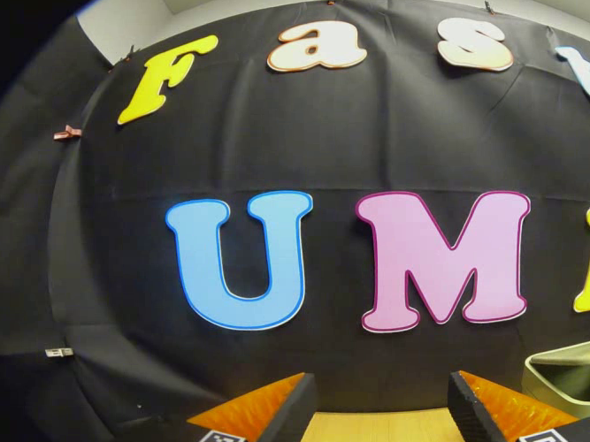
The z-distance from the camera to the point at [514, 217] is 43.1 centimeters.
The point at [301, 111] is at a depth of 57.4 centimeters.
In this image, the depth of the point at [545, 71] is roughly 42.4 centimeters.
Relative to the camera, the point at [173, 234] sits at a depth of 61.4 centimeters.
